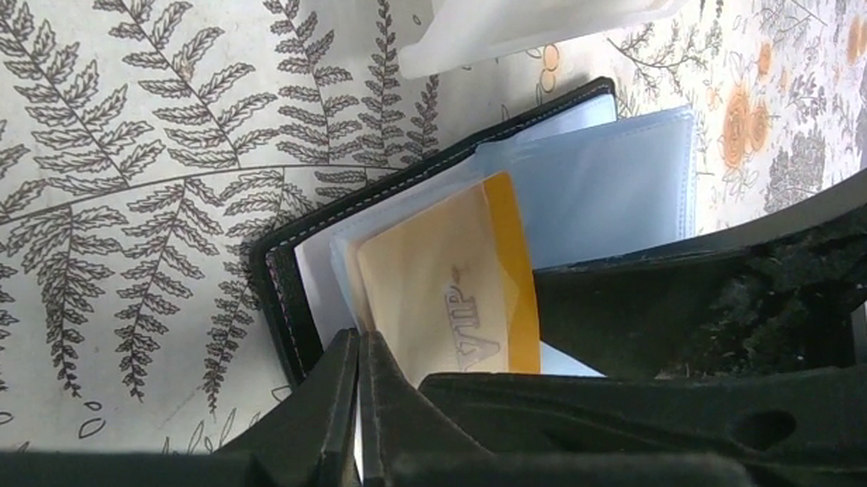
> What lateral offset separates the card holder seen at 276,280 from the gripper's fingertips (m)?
Relative to the jaws, the side-to-side position of the card holder seen at 276,280 is 0.019m left.
